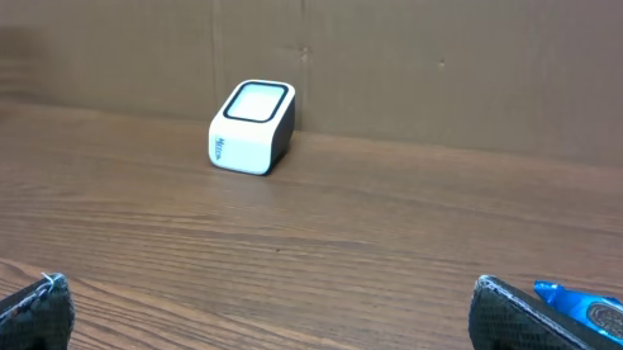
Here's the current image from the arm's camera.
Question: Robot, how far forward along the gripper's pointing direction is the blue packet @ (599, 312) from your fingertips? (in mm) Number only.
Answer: 129

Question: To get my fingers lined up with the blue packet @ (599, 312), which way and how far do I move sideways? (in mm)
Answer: right by 218

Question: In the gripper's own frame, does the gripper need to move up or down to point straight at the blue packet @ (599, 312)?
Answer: down

